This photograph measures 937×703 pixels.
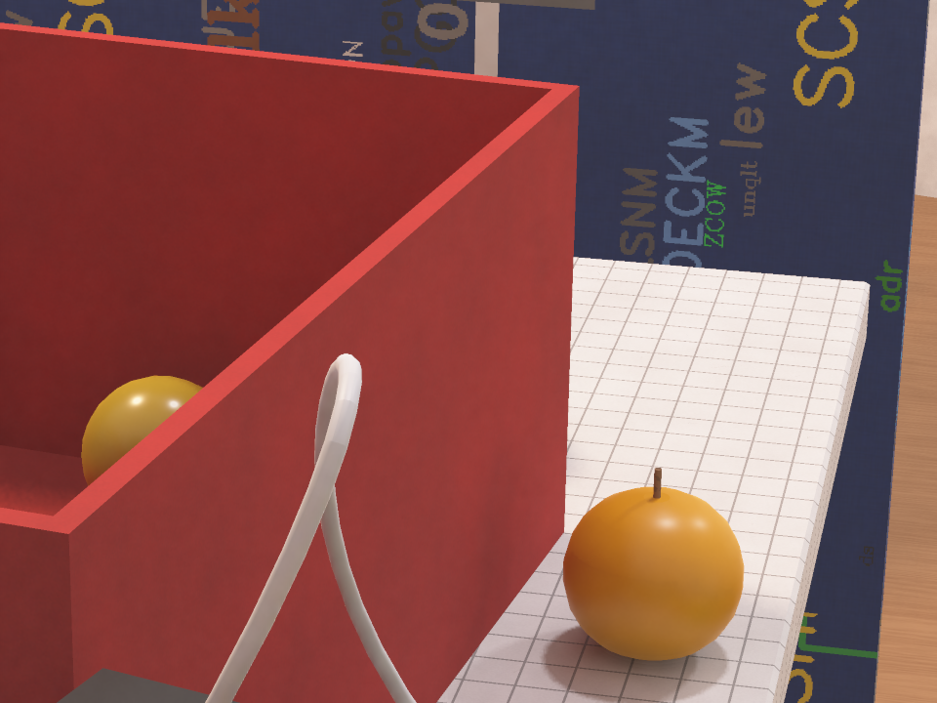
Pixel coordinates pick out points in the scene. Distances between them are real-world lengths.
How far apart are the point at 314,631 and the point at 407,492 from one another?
7.8 cm

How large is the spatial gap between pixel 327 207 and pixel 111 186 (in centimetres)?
8.6

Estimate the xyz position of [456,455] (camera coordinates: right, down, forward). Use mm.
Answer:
(-4, 33, 919)

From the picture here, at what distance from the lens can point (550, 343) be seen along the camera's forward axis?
3.312 ft

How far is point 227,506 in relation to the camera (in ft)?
2.415

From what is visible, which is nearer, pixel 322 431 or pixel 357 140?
pixel 322 431

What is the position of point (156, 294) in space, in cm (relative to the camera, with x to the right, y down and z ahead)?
(-11.6, -2.1, 107.4)

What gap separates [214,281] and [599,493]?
0.167 metres

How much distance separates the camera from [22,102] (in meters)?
1.065

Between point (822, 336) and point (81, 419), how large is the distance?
0.342 metres

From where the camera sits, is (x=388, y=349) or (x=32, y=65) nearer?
(x=388, y=349)

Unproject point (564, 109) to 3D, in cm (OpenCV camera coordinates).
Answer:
(3.3, -8.3, 98.7)

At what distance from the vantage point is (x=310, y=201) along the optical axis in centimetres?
104.1

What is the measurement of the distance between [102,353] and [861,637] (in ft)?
2.035

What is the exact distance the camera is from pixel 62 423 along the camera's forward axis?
3.632ft

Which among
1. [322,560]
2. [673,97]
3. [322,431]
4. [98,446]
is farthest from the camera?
[673,97]

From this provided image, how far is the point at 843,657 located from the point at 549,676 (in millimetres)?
657

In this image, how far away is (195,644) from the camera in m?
0.728

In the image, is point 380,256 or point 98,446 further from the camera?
point 98,446

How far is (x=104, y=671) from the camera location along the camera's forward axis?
63.1 centimetres

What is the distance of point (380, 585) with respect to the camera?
863mm

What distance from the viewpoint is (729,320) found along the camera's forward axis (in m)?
1.275

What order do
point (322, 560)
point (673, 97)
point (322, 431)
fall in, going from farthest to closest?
point (673, 97), point (322, 560), point (322, 431)
